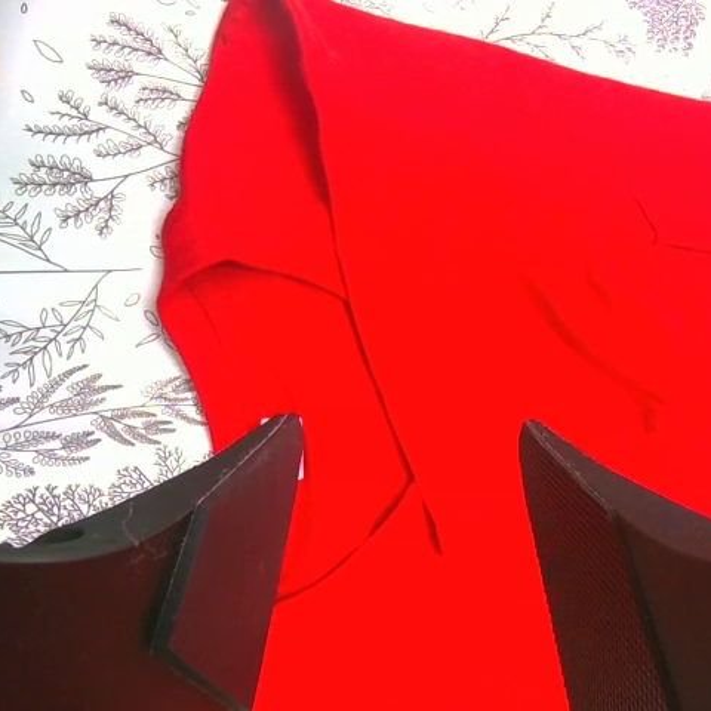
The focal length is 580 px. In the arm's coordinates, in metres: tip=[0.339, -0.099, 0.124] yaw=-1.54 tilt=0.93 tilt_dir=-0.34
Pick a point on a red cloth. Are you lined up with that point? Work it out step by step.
Red cloth: pixel (440, 240)
Going straight down, the gripper lands at: (300, 395)
Error right in the image ≈ 0.063 m
Error up in the image ≈ 0.068 m
Image right, in the arm's axes = (cos(yaw), sin(yaw)) = (cos(-1.54), sin(-1.54)) = (0.031, -1.000)
Image up, in the arm's axes = (-sin(yaw), cos(yaw)) = (1.000, 0.031)
Move = error right × image right + error up × image up = 0.063 × (0.031, -1.000) + 0.068 × (1.000, 0.031) = (0.070, -0.061) m
Target = tip + move = (0.339, -0.099) + (0.070, -0.061) = (0.409, -0.160) m
Length of the move = √(0.070² + (-0.061)²) = 0.093 m
Lined up (within 0.02 m)? 0.093 ≥ 0.02, so no
